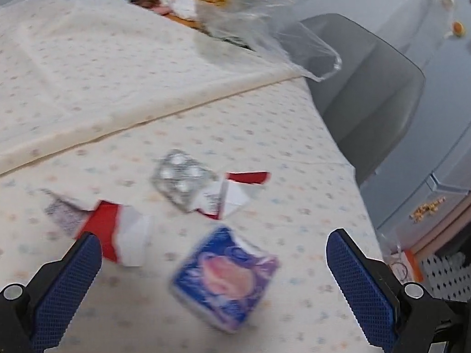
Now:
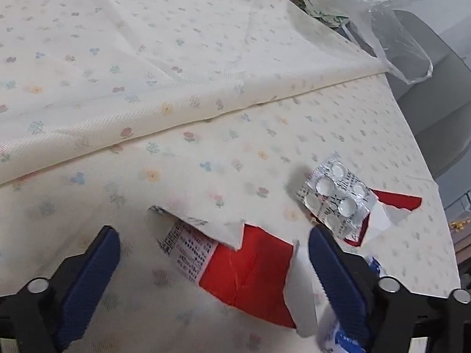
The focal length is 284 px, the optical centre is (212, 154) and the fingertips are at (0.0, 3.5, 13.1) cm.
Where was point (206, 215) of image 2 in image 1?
[84, 199]
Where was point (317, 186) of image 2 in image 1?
[160, 173]
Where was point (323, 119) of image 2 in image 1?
[205, 127]
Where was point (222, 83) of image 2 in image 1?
[105, 113]
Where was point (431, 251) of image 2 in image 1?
[326, 224]
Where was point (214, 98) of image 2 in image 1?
[92, 124]
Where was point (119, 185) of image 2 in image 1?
[32, 185]
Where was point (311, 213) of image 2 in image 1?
[166, 194]
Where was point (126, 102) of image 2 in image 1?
[35, 134]
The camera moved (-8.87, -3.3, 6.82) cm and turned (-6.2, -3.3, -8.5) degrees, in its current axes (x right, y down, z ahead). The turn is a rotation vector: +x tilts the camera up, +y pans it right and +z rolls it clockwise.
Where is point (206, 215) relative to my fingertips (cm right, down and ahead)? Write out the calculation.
Match in image 1: (84, 199)
Lens distortion: too large to triangulate
Depth ≈ 14.6 cm
Right of the camera = (x - centre x) * depth / focal length = (206 - 212) * 14.6 / 284 = -0.3 cm
Down from the camera = (y - centre y) * depth / focal length = (215 - 154) * 14.6 / 284 = 3.1 cm
Offset = (right, down, depth) - fingertips = (-0.3, 3.1, 14.6) - (0.0, 3.5, 13.1) = (-0.3, -0.4, 1.5) cm
Between the fingers? no
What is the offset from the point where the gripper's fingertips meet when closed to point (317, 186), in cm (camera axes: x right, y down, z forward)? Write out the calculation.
Match in image 1: (160, 173)
Lens distortion: small
With the camera's turn undone = (160, 173) rotated by (6.2, 3.3, 8.5) degrees = (177, 136)
Parallax in x = 177 - 317 = -140 px
Pixels from centre = 177 - 212 = -35 px
Depth = (focal length * move right - pixels from centre * move ahead) / parallax = (284 * (-8.87) - (-35) * 6.82) / (-140) = (-2519.08 - (-238.7)) / (-140) = -2280.38 / (-140) = 16.3 cm
Right of the camera ≈ 6.4 cm
Down from the camera ≈ 2.0 cm
Offset = (right, down, depth) - fingertips = (6.4, 2.0, 16.3) - (0.0, 3.5, 13.1) = (6.4, -1.5, 3.2) cm
Between the fingers? no
